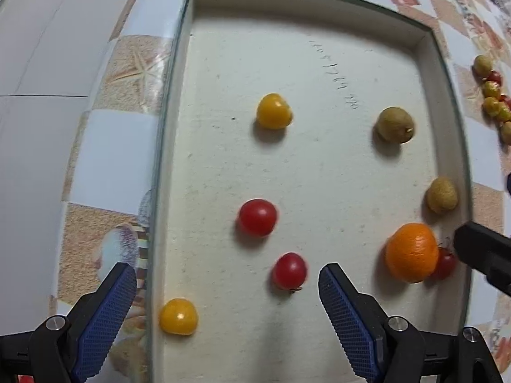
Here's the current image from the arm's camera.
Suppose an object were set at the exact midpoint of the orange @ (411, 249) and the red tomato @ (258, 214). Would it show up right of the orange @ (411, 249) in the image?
no

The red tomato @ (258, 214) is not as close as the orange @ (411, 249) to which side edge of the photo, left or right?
right

